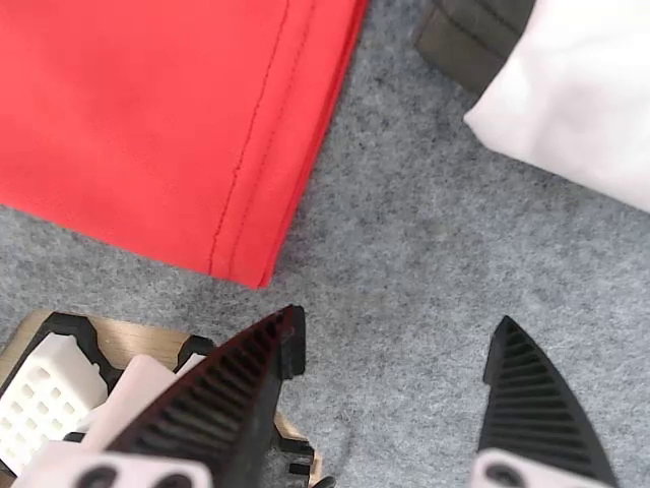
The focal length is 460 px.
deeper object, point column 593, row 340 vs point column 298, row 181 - point column 593, row 340
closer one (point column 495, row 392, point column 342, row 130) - point column 495, row 392
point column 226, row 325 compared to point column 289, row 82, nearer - point column 289, row 82
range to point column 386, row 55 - 134 mm
